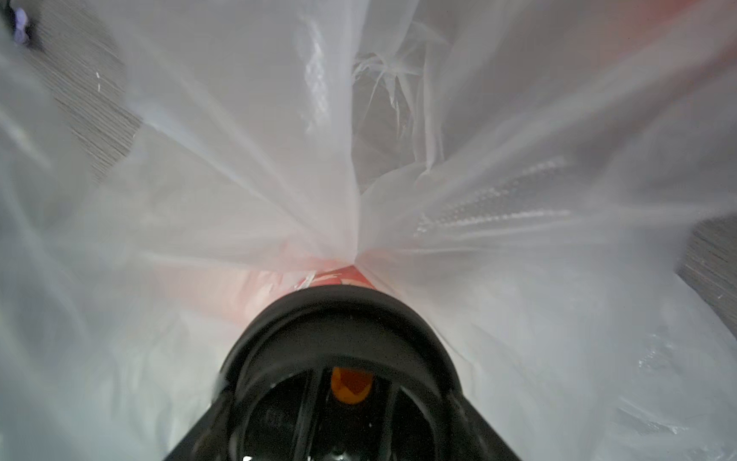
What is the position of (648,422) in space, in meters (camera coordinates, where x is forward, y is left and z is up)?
(0.260, -0.236, -0.152)

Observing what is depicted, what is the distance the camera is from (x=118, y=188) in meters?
0.265

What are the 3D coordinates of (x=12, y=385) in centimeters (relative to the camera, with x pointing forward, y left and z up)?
(27.2, 39.0, -15.8)

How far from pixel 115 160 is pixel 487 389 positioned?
40.9 centimetres

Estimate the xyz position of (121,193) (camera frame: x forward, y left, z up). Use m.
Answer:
(0.265, 0.245, 0.034)

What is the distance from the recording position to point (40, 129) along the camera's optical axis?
26.9 cm

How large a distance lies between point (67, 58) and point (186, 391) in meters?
0.333

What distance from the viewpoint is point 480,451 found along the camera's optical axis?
75mm

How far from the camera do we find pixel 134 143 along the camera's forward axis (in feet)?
0.866

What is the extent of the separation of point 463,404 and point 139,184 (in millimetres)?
321

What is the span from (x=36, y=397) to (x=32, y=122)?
274 millimetres

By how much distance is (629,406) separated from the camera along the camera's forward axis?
0.260 m

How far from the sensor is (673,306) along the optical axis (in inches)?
10.04

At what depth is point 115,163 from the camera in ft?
0.870

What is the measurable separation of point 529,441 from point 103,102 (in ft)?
1.635

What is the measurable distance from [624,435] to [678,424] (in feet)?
0.138

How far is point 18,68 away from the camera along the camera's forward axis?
0.266 metres

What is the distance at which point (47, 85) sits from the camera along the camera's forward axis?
10.47 inches
